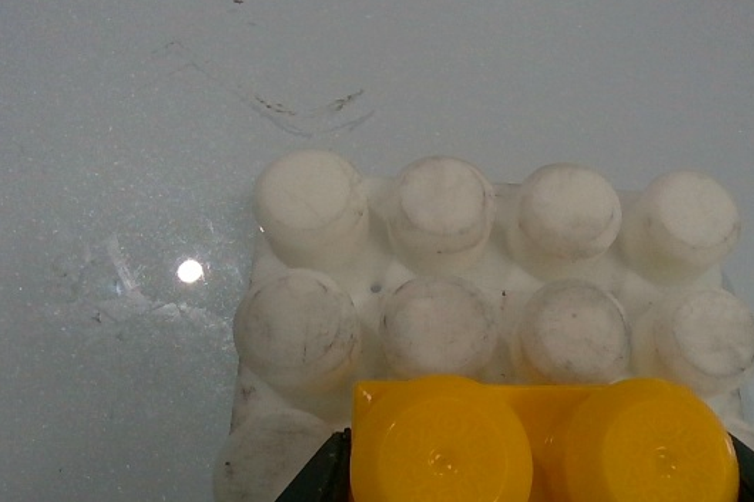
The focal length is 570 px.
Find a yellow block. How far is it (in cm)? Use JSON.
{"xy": [474, 475], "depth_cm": 7.6}
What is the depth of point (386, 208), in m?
0.14
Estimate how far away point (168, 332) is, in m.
0.16
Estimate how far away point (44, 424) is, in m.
0.15
